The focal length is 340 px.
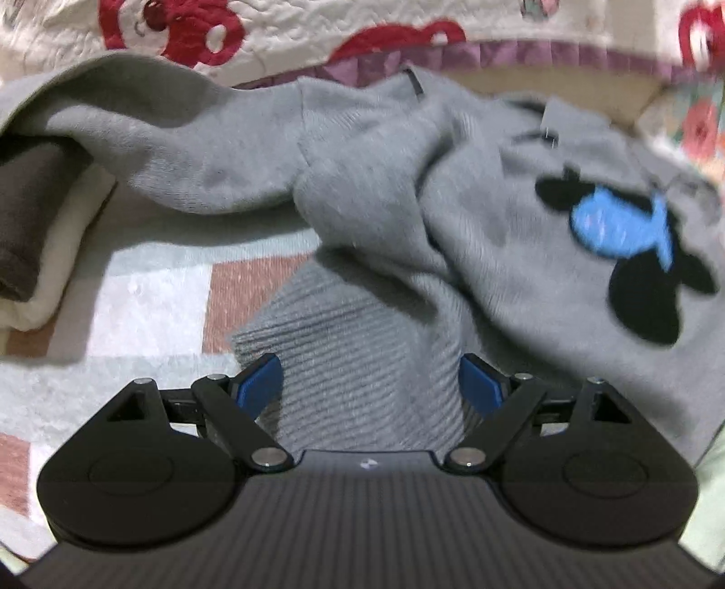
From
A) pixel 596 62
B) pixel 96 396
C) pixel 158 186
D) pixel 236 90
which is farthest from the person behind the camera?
pixel 596 62

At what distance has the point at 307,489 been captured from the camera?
5.3cm

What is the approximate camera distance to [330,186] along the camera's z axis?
155 mm

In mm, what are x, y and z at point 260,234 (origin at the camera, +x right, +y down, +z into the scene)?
(-74, -35, 229)

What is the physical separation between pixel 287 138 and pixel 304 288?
0.592 ft

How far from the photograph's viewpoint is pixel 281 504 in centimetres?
4.9

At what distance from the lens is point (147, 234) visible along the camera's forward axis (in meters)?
0.23

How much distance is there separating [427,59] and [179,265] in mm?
414

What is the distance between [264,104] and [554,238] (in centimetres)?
28.9

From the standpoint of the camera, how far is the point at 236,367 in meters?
0.17

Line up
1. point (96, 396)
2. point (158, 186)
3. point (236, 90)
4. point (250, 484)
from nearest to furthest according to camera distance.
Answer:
point (250, 484) < point (96, 396) < point (158, 186) < point (236, 90)

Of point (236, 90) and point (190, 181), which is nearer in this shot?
point (190, 181)

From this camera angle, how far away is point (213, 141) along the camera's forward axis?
25.1 cm

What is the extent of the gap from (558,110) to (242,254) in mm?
396

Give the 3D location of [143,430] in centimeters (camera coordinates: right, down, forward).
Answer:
(-5.2, 3.4, 6.1)

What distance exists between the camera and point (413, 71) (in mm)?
324

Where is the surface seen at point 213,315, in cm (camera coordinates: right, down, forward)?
(-9.0, 1.8, 18.6)

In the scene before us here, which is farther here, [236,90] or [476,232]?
[236,90]

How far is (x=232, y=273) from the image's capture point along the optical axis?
0.676 ft

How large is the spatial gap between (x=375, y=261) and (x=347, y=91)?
0.794ft

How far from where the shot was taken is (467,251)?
14.9 centimetres

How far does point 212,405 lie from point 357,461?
0.04 m

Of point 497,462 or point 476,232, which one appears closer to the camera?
point 497,462
